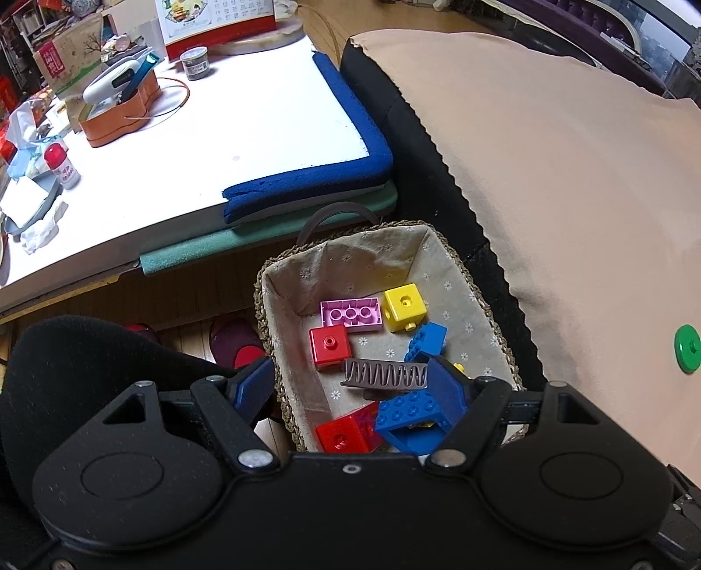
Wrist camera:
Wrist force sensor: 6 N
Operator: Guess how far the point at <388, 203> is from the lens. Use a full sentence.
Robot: The camera's distance to the point at <388, 203> comes out to 42.1cm.
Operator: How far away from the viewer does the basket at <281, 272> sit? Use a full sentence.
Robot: The depth of the basket at <281, 272> is 28.6cm.
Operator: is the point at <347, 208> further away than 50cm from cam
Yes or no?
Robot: No.
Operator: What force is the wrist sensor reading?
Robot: 6 N
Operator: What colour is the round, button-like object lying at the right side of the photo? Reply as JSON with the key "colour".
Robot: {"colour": "green"}
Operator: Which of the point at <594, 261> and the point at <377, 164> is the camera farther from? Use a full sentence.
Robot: As for the point at <594, 261> and the point at <377, 164>, the farther away is the point at <377, 164>.
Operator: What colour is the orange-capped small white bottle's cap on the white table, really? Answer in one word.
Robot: Red
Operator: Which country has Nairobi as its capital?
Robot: Kenya
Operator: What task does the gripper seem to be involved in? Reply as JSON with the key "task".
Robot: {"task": "picking up or placing small toy pieces in a fabric-lined container"}
